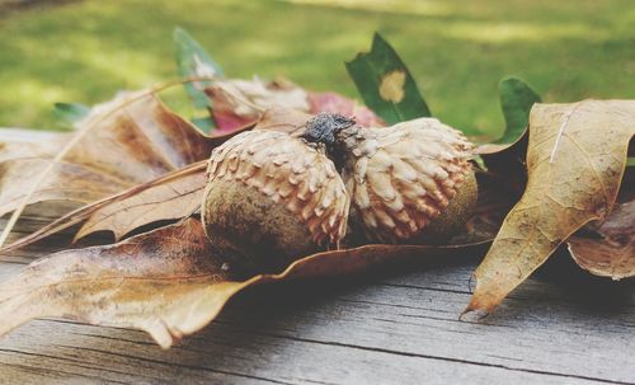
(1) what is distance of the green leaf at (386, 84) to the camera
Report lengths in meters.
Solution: 0.203 meters
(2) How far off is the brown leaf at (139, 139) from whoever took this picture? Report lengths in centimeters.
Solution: 20.4 centimeters
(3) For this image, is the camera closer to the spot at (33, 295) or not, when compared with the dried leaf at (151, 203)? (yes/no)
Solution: yes
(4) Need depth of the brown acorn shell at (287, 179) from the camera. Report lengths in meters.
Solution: 0.160 meters
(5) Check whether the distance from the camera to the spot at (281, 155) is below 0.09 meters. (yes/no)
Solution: no
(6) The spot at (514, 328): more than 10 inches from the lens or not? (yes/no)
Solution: no
